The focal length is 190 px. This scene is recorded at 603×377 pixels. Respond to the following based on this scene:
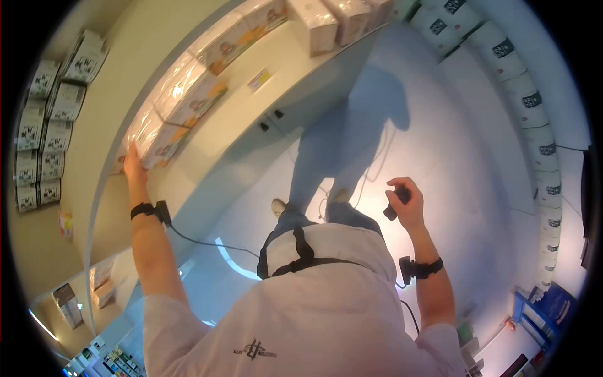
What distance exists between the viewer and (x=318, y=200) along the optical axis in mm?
1385

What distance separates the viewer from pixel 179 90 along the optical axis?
347mm

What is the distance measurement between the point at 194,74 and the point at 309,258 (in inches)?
19.85

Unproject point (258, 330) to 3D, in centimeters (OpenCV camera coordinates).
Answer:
(-6.5, 20.1, 23.3)

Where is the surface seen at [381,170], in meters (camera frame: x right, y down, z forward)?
(0.585, -0.182, 1.327)

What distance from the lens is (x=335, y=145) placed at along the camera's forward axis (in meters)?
1.283

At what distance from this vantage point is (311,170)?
1322 millimetres

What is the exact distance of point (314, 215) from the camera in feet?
4.582

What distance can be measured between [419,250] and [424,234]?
0.038m

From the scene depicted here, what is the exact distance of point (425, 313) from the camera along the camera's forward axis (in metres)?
0.312

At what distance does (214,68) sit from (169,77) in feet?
0.473

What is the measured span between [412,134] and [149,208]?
1597mm

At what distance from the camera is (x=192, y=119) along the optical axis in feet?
1.552

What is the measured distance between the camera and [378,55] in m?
1.044

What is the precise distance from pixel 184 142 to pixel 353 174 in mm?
1109

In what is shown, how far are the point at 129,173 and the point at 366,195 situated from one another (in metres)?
1.362

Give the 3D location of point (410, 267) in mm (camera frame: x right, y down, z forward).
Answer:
(265, 175, 394)

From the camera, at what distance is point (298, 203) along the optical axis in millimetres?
1402
